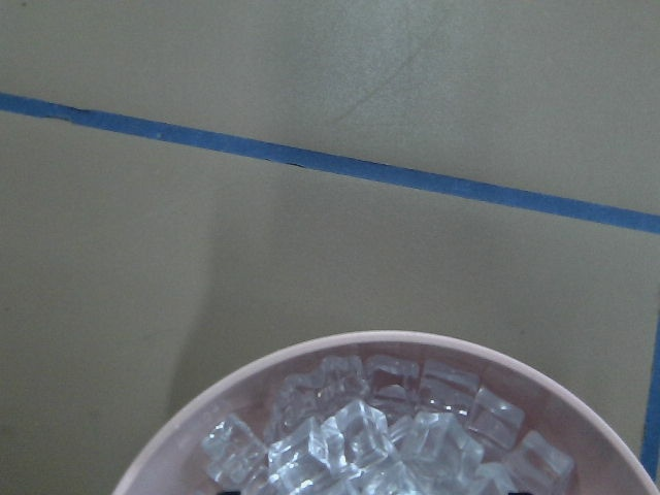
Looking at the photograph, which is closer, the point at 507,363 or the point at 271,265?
the point at 507,363

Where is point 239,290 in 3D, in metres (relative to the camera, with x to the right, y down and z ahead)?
(-0.049, 0.024, 0.256)

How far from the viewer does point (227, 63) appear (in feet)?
0.88

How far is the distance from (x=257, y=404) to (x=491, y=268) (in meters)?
0.14

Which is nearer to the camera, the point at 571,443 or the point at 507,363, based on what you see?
the point at 507,363

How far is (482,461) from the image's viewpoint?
195mm

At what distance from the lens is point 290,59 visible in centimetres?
26.7

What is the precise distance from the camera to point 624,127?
264 millimetres

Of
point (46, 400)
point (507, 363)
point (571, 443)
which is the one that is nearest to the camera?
point (507, 363)

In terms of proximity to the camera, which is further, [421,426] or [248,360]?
[248,360]

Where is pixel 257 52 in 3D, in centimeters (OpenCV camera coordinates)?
(-4.2, -10.9, 26.8)

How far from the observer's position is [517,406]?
0.20 metres

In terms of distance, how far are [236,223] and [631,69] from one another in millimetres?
237

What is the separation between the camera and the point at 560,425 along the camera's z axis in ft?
0.59

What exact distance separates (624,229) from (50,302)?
0.31m

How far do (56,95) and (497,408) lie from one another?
0.28 m

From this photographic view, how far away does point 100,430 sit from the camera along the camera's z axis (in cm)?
25.0

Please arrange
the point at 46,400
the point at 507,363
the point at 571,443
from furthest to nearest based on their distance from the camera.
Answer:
the point at 46,400
the point at 571,443
the point at 507,363

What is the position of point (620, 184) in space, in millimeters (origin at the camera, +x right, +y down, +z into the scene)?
(159, -34, 262)

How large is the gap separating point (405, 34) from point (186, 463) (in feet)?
0.80

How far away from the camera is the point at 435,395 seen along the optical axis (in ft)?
0.66

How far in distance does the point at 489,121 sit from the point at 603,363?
0.14 meters

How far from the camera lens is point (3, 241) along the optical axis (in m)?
0.26
